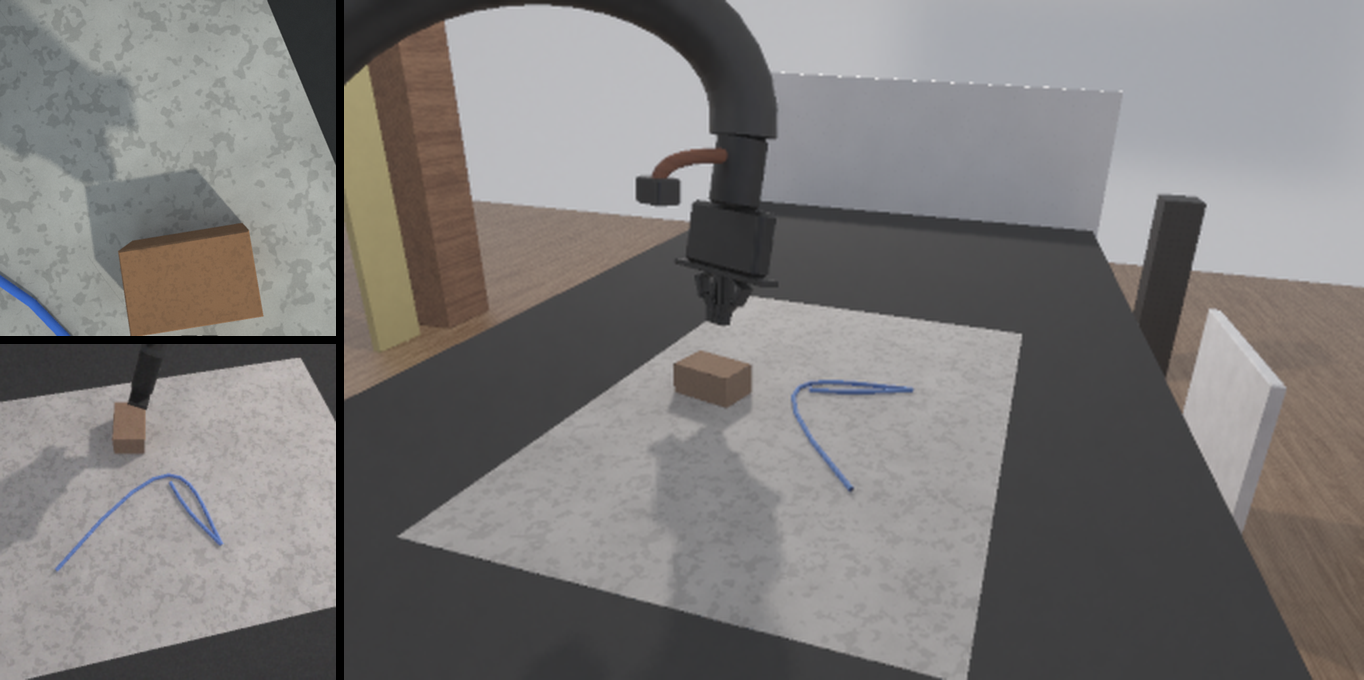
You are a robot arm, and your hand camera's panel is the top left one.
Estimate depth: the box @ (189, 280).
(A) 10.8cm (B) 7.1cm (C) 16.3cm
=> (C)
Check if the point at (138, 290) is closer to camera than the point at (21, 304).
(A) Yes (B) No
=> (A)
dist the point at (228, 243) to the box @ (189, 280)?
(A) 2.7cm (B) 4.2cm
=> (A)
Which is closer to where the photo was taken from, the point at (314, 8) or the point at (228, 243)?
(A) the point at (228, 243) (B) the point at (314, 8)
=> (A)
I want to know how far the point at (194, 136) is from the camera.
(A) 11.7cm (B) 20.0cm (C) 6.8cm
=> (B)
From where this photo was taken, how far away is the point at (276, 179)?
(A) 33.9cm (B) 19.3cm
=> (B)
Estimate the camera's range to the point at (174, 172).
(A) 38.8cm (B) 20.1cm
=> (B)
